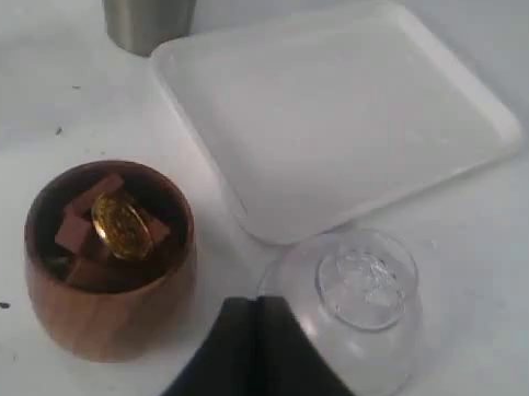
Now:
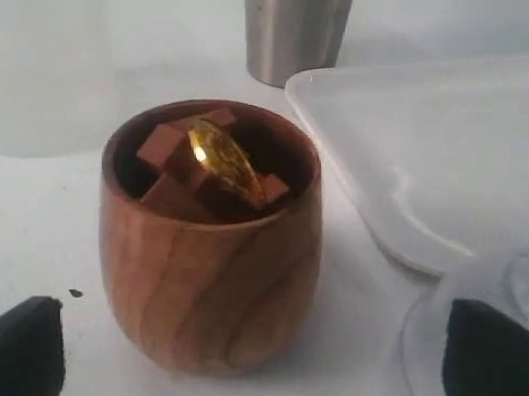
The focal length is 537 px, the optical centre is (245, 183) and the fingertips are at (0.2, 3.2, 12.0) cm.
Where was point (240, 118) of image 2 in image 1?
[126, 178]
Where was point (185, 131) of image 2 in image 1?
[90, 221]
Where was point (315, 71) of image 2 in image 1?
[174, 43]
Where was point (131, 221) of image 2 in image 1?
[61, 296]
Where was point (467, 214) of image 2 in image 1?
[303, 183]
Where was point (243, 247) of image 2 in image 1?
[145, 300]
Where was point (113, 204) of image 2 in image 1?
[43, 281]
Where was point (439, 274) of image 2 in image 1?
[287, 245]
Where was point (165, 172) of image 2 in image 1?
[81, 258]
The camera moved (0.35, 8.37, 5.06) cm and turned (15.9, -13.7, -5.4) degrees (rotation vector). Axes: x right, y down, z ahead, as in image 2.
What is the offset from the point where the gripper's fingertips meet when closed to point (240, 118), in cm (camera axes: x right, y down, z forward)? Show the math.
Same point in image 1: (126, 178)
Lens distortion: small
Without the rotation = (126, 178) rotated by (-15.9, 13.7, 5.4) degrees = (249, 324)
Parallax in y = 324 - 118 = 206 px
Pixels from centre = 324 - 183 = 141 px
Depth = (focal length * move down - pixels from centre * move ahead) / parallax = (537 * 8.37 - 141 * 5.06) / 206 = (4494.69 - 713.46) / 206 = 3781.23 / 206 = 18.4 cm
Right of the camera = (x - centre x) * depth / focal length = (240 - 245) * 18.4 / 537 = -0.2 cm
Down from the camera = (y - centre y) * depth / focal length = (118 - 183) * 18.4 / 537 = -2.2 cm
From the fingertips = (right, down, depth) - fingertips = (-0.2, -2.2, 18.4) - (0.2, 3.2, 12.0) = (-0.4, -5.4, 6.4) cm
Between the fingers? no
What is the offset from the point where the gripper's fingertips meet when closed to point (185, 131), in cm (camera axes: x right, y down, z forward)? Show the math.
Same point in image 1: (90, 221)
Lens distortion: small
Without the rotation = (90, 221) rotated by (-15.9, 13.7, 5.4) degrees = (208, 364)
Parallax in y = 364 - 131 = 233 px
Pixels from centre = 364 - 183 = 181 px
Depth = (focal length * move down - pixels from centre * move ahead) / parallax = (537 * 8.37 - 181 * 5.06) / 233 = (4494.69 - 915.86) / 233 = 3578.83 / 233 = 15.4 cm
Right of the camera = (x - centre x) * depth / focal length = (185 - 245) * 15.4 / 537 = -1.7 cm
Down from the camera = (y - centre y) * depth / focal length = (131 - 183) * 15.4 / 537 = -1.5 cm
From the fingertips = (right, down, depth) - fingertips = (-1.7, -1.5, 15.4) - (0.2, 3.2, 12.0) = (-1.9, -4.7, 3.4) cm
Between the fingers? no
